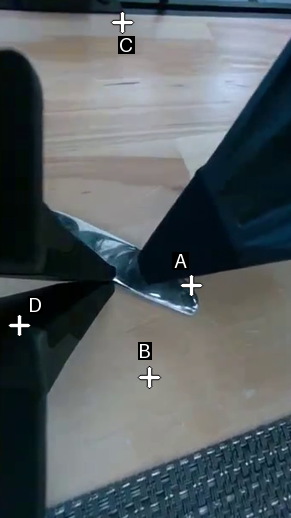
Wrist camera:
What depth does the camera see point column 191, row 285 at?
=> The depth is 11.3 cm.
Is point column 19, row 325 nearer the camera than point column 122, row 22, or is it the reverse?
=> Should be point column 19, row 325.
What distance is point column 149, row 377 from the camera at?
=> Its depth is about 9.8 cm.
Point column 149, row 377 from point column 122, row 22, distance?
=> Estimated: 19.3 cm.
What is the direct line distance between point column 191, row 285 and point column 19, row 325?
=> Roughly 7.0 cm.
